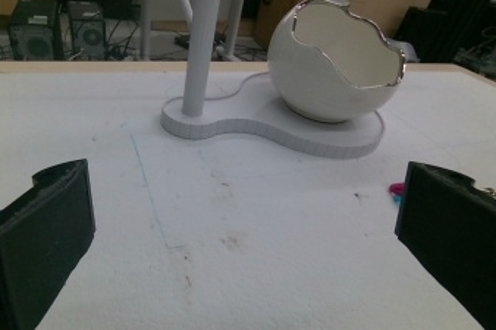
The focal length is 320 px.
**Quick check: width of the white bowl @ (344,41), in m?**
0.127 metres

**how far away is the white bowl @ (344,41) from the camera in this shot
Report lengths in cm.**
35.9 centimetres

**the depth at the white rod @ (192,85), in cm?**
29.0 centimetres

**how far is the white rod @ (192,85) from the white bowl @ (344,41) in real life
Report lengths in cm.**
19.2 centimetres

